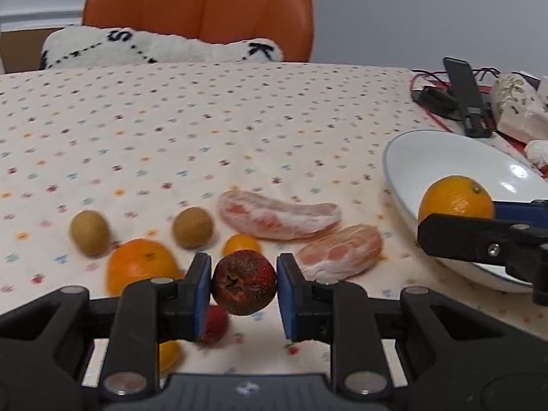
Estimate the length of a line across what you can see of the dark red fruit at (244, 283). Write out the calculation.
Physical size ≈ 2.3 cm
Endpoints: (244, 250), (244, 316)
Size in the image = 316 - 250 = 66 px
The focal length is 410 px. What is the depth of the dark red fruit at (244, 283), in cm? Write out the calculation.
Distance = focal length * physical size / size in the image = 410 * 2.3 / 66 = 14.3 cm
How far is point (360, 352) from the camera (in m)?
0.070
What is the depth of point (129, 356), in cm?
6.8
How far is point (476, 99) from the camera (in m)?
0.511
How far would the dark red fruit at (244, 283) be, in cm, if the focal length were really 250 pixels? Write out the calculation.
Distance = focal length * physical size / size in the image = 250 * 2.3 / 66 = 8.7 cm
